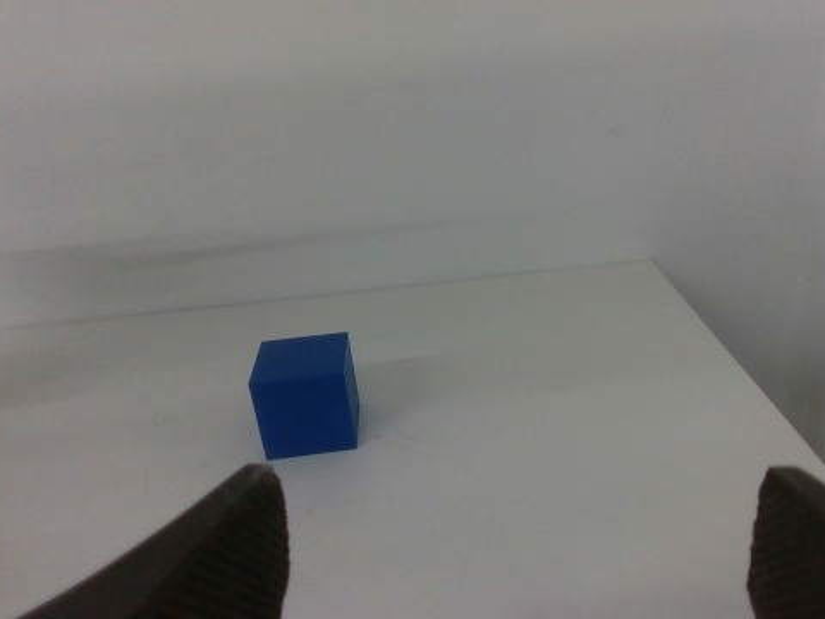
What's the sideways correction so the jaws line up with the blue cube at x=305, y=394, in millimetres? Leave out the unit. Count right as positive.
-104
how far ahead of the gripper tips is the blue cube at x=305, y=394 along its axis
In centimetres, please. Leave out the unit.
28.8
